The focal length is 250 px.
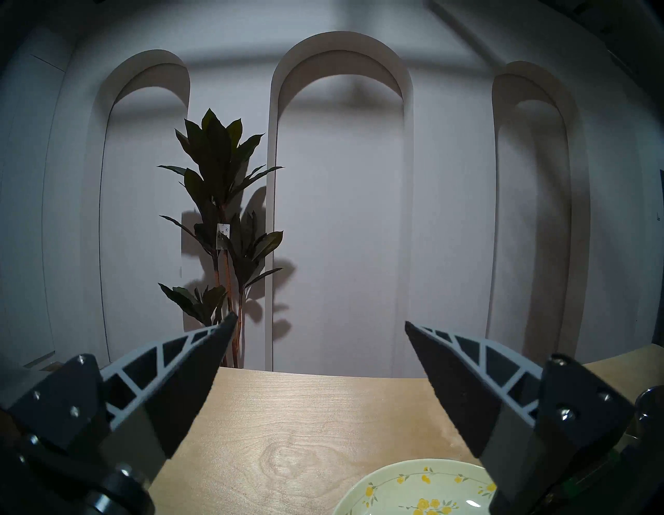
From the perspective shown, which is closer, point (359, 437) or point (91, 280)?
point (359, 437)

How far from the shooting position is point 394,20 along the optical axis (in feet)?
4.151

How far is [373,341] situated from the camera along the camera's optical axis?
1.589 meters

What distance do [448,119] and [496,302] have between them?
1192 millimetres

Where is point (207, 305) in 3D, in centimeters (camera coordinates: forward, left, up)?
(109.4, 53.4, -22.2)

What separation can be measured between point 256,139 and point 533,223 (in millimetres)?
1791

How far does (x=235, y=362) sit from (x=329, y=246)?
0.855 metres

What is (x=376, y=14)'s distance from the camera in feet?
4.144

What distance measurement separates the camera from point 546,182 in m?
1.506

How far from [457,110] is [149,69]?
6.653 feet

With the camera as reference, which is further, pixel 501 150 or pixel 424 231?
pixel 501 150

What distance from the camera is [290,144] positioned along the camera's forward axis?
151.5 cm

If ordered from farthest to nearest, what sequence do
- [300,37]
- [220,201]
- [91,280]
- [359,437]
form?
[91,280]
[300,37]
[220,201]
[359,437]

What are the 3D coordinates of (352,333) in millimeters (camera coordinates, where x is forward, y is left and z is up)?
(1590, -165, -494)

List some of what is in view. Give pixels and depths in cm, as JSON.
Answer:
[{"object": "floral plate", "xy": [417, 493], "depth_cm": 19.0}]

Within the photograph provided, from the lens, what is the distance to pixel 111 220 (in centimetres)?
153.0

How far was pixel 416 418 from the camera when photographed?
1.037 feet

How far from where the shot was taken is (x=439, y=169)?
4.371ft
